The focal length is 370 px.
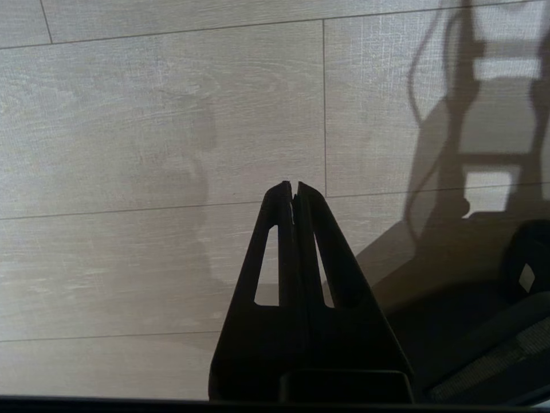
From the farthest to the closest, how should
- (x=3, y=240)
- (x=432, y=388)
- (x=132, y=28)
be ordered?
(x=3, y=240), (x=132, y=28), (x=432, y=388)

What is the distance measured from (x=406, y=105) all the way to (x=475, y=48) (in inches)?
3.39

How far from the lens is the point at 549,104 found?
1.379ft

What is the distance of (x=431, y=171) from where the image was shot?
44.8 centimetres

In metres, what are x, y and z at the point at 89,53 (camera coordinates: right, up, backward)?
(-0.199, 0.164, -0.391)

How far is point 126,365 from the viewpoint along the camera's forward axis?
21.95 inches

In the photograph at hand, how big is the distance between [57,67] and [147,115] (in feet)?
0.350

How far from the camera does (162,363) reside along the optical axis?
21.89 inches

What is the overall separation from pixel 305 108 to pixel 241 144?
8.3cm

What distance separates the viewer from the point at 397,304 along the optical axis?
0.521 meters

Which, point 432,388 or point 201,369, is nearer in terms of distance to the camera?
point 432,388

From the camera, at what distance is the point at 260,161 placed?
17.32 inches

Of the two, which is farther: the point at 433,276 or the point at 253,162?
the point at 433,276

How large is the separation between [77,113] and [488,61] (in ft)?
1.491

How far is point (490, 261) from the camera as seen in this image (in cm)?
49.7

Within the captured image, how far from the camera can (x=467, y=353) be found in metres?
0.316

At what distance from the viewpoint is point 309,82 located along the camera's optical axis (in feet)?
1.335

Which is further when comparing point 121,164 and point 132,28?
point 121,164

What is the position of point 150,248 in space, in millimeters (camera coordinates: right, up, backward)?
(-163, -55, -482)

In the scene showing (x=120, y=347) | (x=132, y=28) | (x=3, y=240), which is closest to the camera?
(x=132, y=28)

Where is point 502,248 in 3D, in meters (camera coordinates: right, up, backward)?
(0.294, -0.054, -0.490)

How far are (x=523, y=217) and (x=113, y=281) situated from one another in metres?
0.539

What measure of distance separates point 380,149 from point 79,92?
34.7cm
